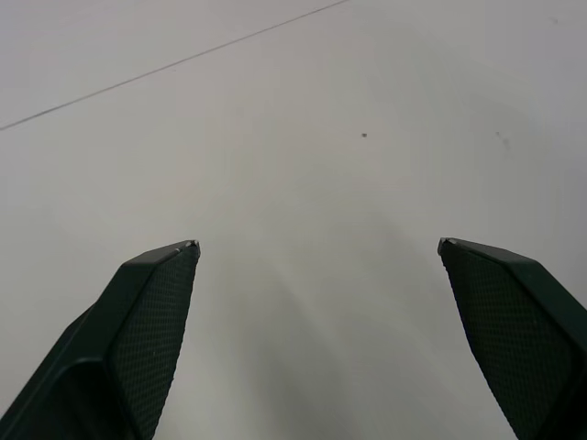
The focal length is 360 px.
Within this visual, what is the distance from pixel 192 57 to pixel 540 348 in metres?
0.260

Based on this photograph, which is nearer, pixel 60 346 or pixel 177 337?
pixel 60 346

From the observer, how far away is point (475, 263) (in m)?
0.083

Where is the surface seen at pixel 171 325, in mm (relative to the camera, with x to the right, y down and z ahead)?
(-28, 24, 81)

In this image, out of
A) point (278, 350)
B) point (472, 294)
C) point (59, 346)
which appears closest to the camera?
point (59, 346)

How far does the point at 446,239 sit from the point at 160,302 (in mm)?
75

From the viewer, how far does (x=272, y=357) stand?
0.484ft

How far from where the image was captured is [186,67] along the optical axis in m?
0.245

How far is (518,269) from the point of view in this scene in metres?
0.071

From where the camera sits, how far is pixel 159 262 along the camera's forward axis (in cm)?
7.5

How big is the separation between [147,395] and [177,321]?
0.067 ft

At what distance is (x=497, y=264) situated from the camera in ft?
0.243

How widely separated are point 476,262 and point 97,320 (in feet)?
0.260

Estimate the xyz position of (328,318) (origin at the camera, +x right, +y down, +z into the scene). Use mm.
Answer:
(15, 44, 158)

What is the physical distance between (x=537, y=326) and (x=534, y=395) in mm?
13

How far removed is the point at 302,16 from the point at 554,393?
0.287 m

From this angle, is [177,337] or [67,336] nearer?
[67,336]

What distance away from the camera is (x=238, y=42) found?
25.9 centimetres

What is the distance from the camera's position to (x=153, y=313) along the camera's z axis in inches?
2.77

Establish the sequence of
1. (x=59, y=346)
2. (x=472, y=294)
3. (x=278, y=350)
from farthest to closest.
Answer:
(x=278, y=350), (x=472, y=294), (x=59, y=346)

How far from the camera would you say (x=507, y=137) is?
21.5cm

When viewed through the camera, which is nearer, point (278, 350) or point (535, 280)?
point (535, 280)

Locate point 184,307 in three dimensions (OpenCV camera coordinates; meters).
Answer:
(-0.028, 0.023, 0.092)
